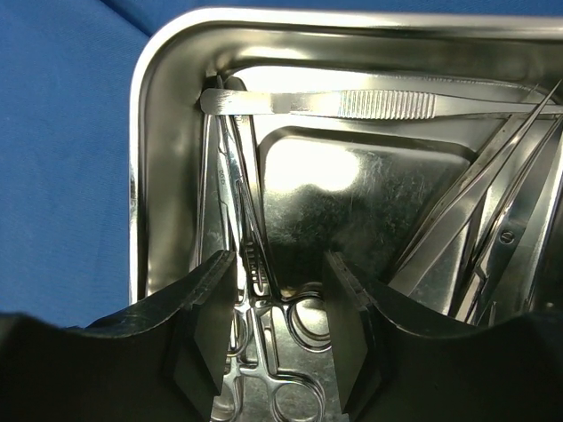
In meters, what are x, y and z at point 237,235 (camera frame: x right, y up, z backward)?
(-0.020, -0.011, -0.155)

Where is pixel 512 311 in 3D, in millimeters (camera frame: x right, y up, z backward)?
(92, -40, -139)

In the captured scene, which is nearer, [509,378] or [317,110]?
[509,378]

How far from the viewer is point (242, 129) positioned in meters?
0.144

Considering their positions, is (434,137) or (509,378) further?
(434,137)

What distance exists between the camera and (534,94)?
12.2 centimetres

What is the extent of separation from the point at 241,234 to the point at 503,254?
0.106 meters

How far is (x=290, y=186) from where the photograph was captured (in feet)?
0.484

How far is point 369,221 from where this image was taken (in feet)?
0.473

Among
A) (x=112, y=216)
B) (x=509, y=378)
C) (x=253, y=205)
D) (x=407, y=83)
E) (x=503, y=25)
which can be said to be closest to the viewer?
(x=509, y=378)

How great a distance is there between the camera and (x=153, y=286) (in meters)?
0.137

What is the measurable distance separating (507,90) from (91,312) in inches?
8.67

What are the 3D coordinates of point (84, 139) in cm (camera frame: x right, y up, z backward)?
(-9.6, 3.5, -16.9)

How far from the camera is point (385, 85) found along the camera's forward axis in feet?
0.427

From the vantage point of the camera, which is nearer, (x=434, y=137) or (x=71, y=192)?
(x=434, y=137)

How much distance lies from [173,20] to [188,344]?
94 mm

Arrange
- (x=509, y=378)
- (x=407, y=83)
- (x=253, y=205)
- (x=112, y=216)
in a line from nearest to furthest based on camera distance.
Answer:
(x=509, y=378) → (x=407, y=83) → (x=253, y=205) → (x=112, y=216)

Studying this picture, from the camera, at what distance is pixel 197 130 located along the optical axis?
0.475 feet

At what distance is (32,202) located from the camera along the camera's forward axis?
0.605 feet

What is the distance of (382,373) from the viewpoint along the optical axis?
6.7 centimetres

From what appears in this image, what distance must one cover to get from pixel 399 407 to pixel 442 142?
100mm

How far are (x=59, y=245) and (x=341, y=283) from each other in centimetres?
15.9

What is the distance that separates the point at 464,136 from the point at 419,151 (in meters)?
0.017
